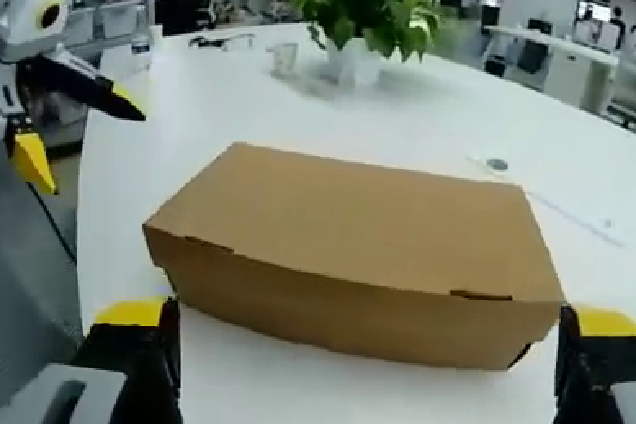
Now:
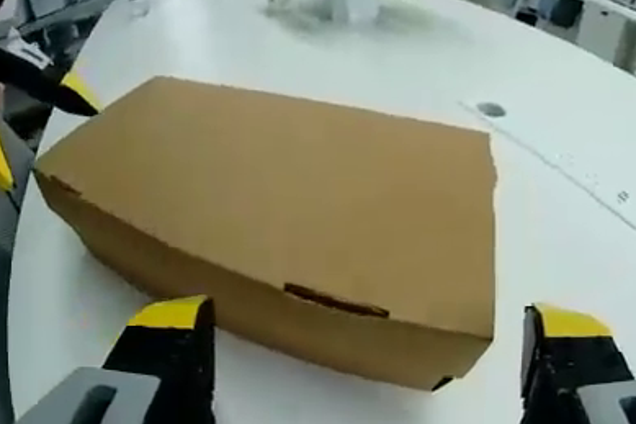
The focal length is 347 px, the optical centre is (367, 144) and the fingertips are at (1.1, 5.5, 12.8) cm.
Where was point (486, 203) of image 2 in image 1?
[531, 231]
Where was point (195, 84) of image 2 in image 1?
[272, 151]
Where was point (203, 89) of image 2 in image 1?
[281, 155]
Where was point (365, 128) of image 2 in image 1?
[420, 185]
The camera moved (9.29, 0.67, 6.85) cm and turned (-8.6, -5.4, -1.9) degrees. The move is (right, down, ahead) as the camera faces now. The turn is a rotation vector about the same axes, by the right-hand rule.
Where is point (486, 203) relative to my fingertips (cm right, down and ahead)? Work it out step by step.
In image 1: (531, 231)
Lens distortion: too large to triangulate
Depth by eye ≈ 16.8 cm
Right of the camera ≈ 6.1 cm
Down from the camera ≈ 3.0 cm
Offset = (right, down, depth) − fingertips = (6.1, 3.0, 16.8) − (1.1, 5.5, 12.8) = (5.0, -2.5, 4.0) cm
Between the fingers? no
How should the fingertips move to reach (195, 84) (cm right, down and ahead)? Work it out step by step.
In image 1: (272, 151)
Lens distortion: too large to triangulate
Depth by eye ≈ 26.4 cm
Right of the camera ≈ -14.5 cm
Down from the camera ≈ -5.1 cm
Offset = (right, down, depth) − fingertips = (-14.5, -5.1, 26.4) − (1.1, 5.5, 12.8) = (-15.6, -10.6, 13.6) cm
Between the fingers? no
